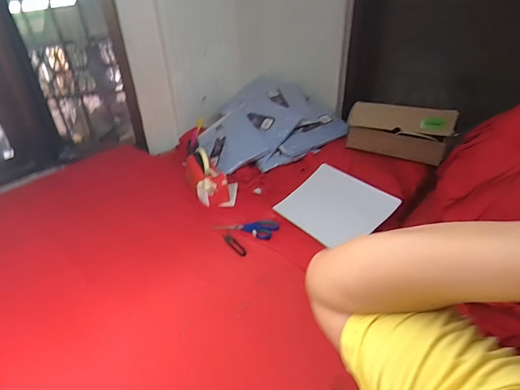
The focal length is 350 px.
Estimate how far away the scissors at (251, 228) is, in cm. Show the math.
Edges: (212, 228), (279, 228)
Actual size across the line of sight ≈ 17.9 cm
Apparent size = 279 - 212 = 67 px
Distance = focal length * actual size / apparent size = 350 * 17.9 / 67 = 93.5 cm
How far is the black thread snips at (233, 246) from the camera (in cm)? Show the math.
Edges: (224, 235), (246, 255)
Actual size across the line of sight ≈ 7.6 cm
Apparent size = sqrt((246 - 224)^2 + (255 - 235)^2) = 30 px
Distance = focal length * actual size / apparent size = 350 * 7.6 / 30 = 88.7 cm
